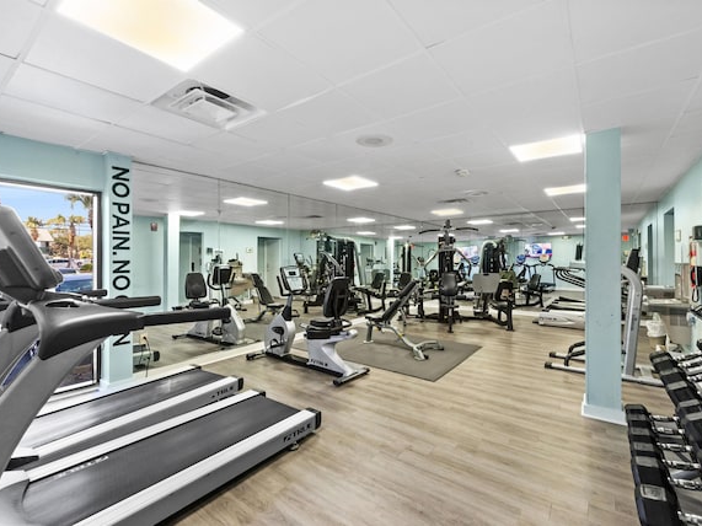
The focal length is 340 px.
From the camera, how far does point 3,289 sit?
1025 millimetres

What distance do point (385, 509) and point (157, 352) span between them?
12.7 ft

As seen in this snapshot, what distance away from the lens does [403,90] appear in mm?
2382

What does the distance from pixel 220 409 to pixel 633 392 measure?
3826 mm

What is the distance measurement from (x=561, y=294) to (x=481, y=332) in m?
7.86

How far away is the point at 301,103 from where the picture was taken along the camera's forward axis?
8.51 ft

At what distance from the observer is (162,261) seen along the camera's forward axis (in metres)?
5.05

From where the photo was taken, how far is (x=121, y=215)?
3737mm

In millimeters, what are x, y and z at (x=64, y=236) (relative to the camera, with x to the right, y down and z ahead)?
(-3143, -290, 3767)

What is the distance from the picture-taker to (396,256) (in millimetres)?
10576

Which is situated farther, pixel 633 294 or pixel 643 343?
pixel 643 343

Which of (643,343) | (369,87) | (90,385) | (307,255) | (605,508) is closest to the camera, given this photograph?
(605,508)

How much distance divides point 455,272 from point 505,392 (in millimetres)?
3839

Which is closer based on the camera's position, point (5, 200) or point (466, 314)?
point (5, 200)

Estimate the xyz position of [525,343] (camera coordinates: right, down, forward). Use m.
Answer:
(2.70, 1.25, 5.21)

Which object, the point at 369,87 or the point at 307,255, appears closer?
the point at 369,87

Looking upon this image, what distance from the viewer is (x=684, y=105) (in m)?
2.55

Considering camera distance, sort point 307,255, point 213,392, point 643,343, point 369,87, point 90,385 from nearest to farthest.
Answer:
1. point 369,87
2. point 213,392
3. point 90,385
4. point 643,343
5. point 307,255

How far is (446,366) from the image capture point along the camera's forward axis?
409 cm

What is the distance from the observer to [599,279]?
111 inches

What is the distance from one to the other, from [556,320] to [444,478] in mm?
5649

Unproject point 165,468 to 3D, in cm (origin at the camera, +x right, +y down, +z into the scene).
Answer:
(-103, 114, 190)

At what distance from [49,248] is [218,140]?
2.27 metres
